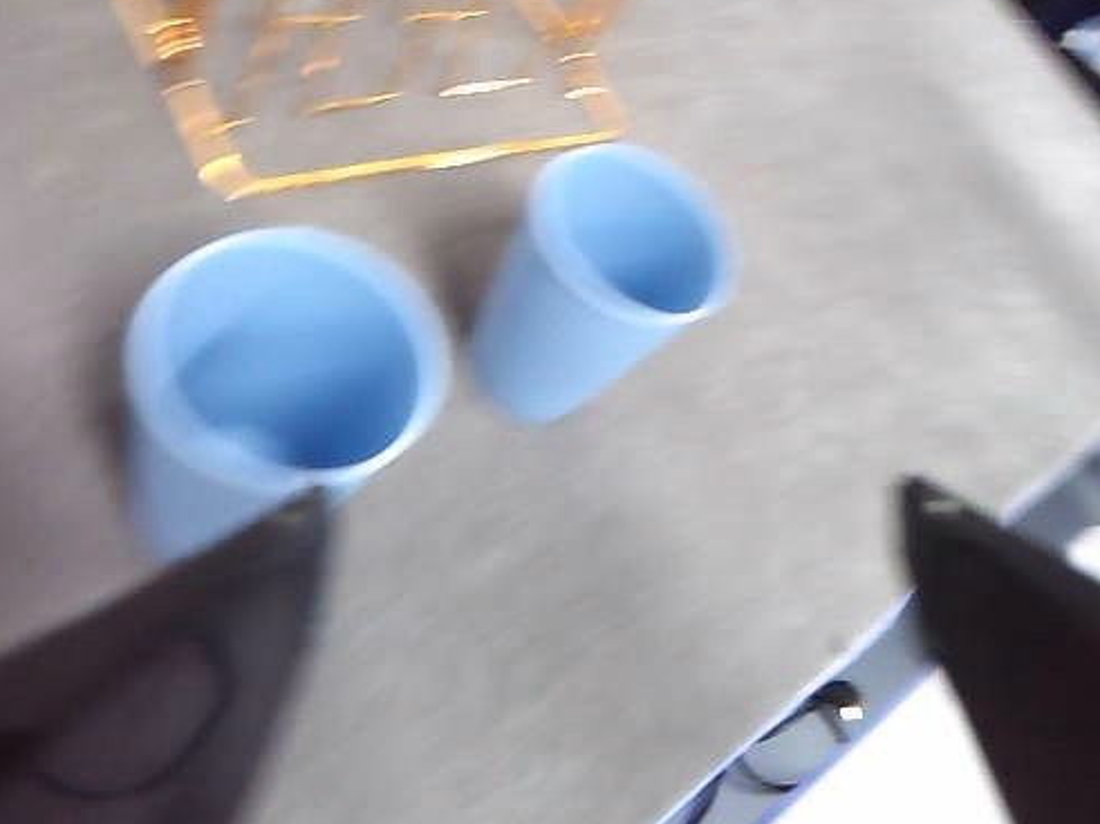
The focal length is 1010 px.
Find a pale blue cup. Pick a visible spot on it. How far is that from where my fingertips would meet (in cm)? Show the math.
Where the fingertips would meet: pixel (616, 513), depth ≈ 13.3 cm
Pale blue cup: pixel (617, 260), depth ≈ 43.9 cm
Forward = object depth - fingertip depth = 43.9 - 13.3 = 30.6 cm
Right of the fingertips ≈ 0.0 cm
Down from the fingertips ≈ -4.7 cm
Total distance = sqrt(forward^2 + right^2 + down^2) = sqrt(30.6^2 + 0.0^2 + (-4.7)^2) = 31.0 cm
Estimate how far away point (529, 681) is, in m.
0.38
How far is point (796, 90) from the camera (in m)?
0.69
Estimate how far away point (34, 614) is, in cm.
32.3
